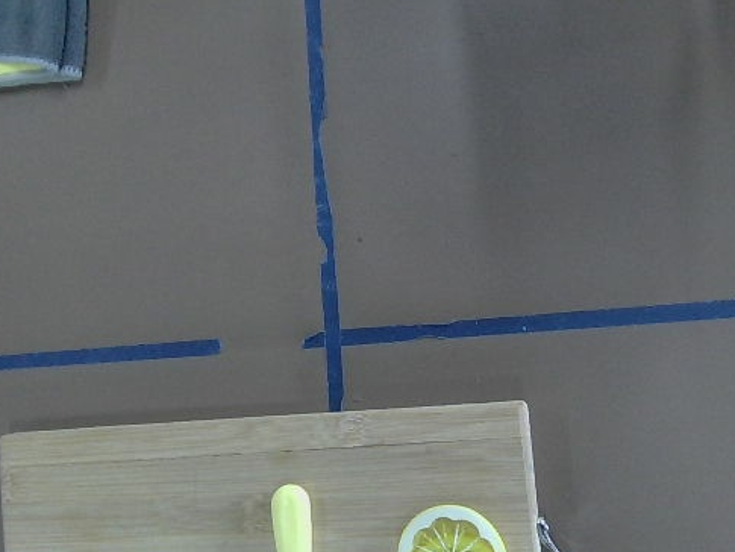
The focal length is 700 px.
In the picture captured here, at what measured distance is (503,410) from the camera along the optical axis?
374mm

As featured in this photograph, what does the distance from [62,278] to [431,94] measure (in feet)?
0.86

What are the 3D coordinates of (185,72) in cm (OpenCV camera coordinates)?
(-11.3, -12.8, 45.3)

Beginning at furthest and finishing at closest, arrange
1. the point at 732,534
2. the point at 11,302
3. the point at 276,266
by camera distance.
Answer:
the point at 11,302 → the point at 276,266 → the point at 732,534

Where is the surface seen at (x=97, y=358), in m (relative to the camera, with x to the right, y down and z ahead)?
(-0.171, 0.053, 0.457)

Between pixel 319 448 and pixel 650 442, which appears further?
pixel 319 448

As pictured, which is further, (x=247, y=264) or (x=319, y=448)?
(x=247, y=264)

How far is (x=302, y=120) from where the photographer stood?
43.1 cm

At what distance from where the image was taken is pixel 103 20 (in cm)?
47.0

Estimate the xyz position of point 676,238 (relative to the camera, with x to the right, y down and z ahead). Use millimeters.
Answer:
(168, -20, 371)

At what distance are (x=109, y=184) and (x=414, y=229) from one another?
20.1 centimetres

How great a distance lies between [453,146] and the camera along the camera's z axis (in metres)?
0.41

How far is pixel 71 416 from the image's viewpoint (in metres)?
0.46

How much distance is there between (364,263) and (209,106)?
0.460 ft

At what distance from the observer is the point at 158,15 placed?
0.46 metres

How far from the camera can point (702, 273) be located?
1.203 feet

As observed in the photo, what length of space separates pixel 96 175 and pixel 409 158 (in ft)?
0.67

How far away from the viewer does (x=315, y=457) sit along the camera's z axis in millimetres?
399

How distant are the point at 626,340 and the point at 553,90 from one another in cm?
14.6

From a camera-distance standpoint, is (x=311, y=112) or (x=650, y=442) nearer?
(x=650, y=442)

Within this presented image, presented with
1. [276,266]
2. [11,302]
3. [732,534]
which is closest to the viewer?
[732,534]

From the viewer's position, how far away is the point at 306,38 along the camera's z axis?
1.422ft
